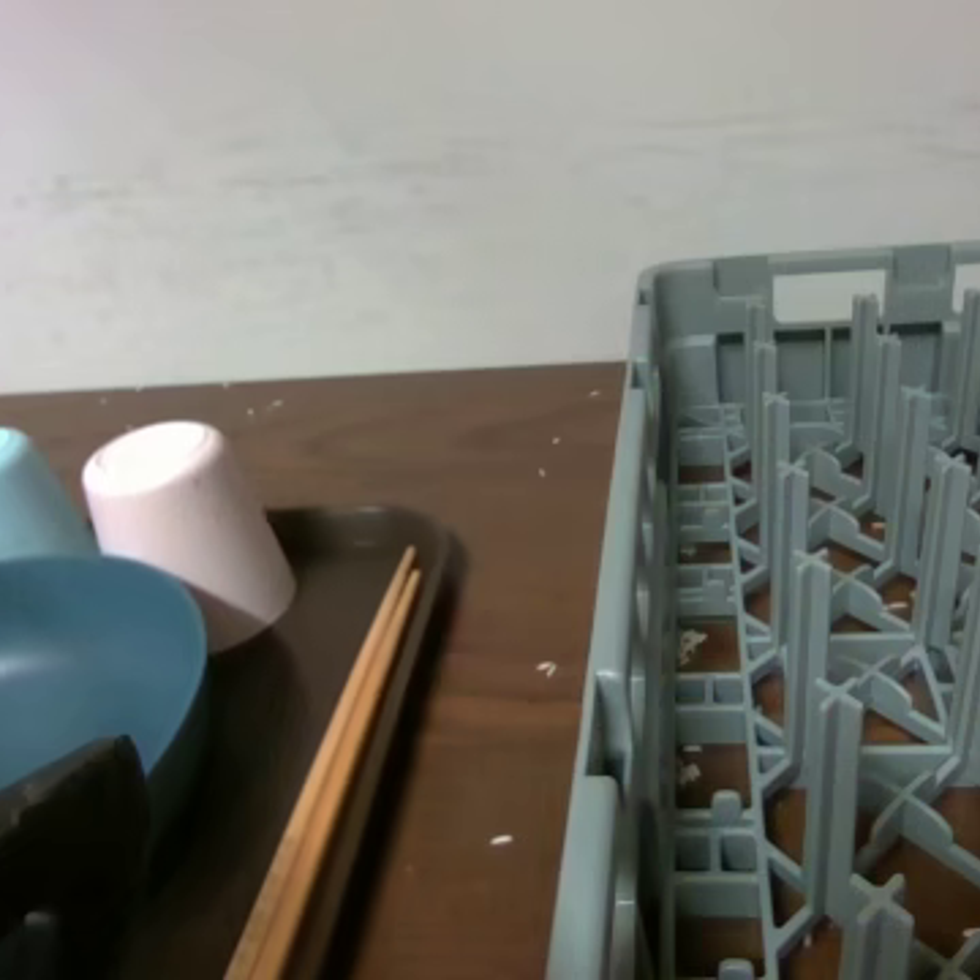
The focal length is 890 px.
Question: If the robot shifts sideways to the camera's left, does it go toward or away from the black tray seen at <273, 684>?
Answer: toward

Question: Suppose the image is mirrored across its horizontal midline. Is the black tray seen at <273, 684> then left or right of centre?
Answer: left

